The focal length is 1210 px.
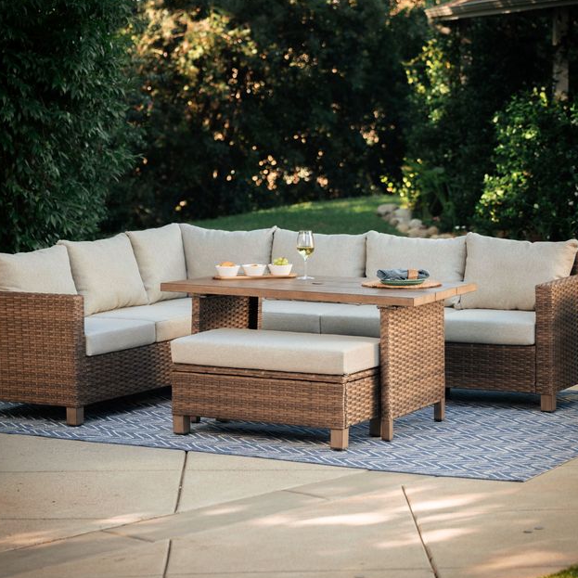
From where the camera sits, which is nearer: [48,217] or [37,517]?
[37,517]

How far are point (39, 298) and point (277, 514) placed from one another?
2373 mm

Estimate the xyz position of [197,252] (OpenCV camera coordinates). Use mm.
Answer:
(-623, -245, 8232)

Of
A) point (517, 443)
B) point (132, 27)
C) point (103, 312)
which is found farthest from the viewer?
point (132, 27)

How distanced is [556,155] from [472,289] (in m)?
5.36

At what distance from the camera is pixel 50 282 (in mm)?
6937

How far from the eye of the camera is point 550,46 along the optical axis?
14106 millimetres

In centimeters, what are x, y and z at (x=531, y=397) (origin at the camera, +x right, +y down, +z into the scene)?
(144, 65, 725)

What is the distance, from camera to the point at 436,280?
23.7 ft

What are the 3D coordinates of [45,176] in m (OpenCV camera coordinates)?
(-1.98, -0.91, 9.89)

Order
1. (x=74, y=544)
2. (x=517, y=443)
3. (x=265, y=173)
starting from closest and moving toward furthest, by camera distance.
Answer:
1. (x=74, y=544)
2. (x=517, y=443)
3. (x=265, y=173)

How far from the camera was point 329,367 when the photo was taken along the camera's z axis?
581 centimetres

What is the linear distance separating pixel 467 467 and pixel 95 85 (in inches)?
215

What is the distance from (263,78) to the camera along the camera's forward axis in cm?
2060

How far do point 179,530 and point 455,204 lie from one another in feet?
33.4

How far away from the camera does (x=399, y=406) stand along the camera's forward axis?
6139mm

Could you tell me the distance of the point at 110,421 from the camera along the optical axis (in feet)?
21.7

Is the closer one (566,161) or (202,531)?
(202,531)

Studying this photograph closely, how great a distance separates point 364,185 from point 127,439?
16.4m

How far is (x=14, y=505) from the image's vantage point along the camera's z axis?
16.2 feet

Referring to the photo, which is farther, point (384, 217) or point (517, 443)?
point (384, 217)

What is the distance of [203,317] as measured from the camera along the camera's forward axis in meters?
6.92

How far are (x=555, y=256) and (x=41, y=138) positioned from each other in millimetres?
4303
